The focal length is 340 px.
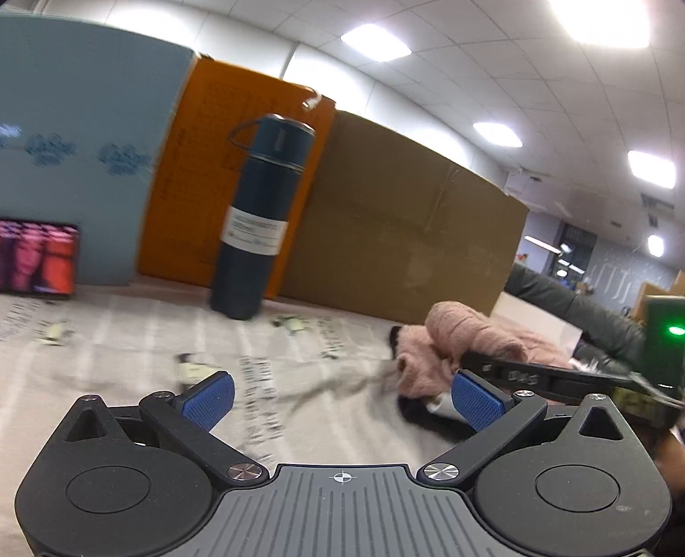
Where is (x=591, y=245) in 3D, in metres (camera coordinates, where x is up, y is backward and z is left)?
(0.645, -4.857, -4.501)

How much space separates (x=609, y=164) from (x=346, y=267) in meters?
4.26

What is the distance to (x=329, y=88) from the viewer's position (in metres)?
3.60

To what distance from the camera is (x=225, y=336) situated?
30.4 cm

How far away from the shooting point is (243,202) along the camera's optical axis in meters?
0.33

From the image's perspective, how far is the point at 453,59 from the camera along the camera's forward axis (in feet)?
8.66

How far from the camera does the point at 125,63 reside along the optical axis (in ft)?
0.75

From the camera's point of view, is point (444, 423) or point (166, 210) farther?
point (166, 210)

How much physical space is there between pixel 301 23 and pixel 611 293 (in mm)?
5973

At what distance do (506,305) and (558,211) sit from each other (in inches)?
226.12

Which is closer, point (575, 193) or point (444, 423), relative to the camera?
point (444, 423)

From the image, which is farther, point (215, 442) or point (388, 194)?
point (388, 194)

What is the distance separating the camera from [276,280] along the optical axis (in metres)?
0.44

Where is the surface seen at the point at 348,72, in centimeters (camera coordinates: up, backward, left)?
(255.0, -362.2, -6.5)

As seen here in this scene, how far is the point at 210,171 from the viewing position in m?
0.35

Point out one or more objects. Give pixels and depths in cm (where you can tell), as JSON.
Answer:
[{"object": "sweater", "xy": [469, 347], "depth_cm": 25.4}, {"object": "dark blue flask", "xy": [262, 217], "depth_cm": 33.5}, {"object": "orange box", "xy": [235, 176], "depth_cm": 36.2}, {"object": "blue panel", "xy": [69, 140]}, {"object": "pink packet", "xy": [29, 262]}]

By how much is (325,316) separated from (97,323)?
0.28 m

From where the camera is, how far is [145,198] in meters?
0.31
